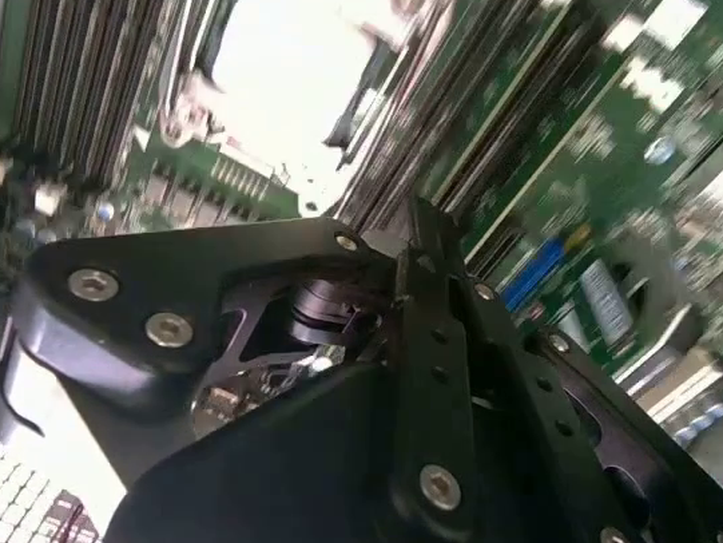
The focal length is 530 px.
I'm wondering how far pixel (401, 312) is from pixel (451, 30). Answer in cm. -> 10.3
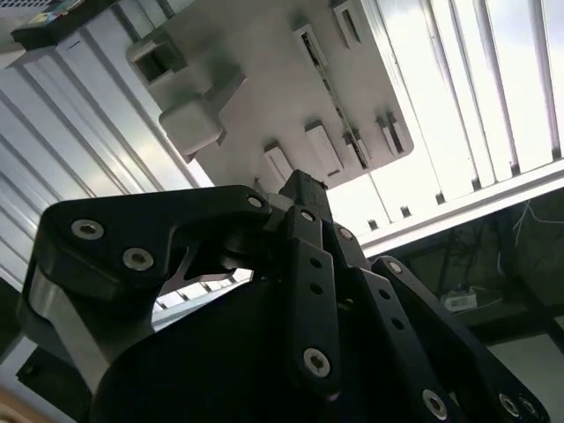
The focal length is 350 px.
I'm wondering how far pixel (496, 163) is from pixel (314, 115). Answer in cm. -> 20.2
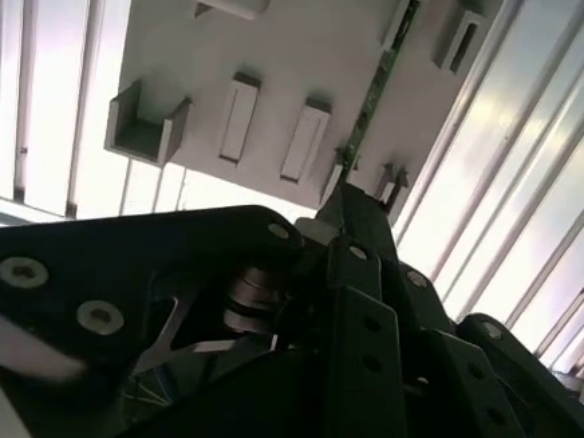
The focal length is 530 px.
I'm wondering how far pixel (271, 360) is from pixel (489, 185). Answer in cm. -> 32.1
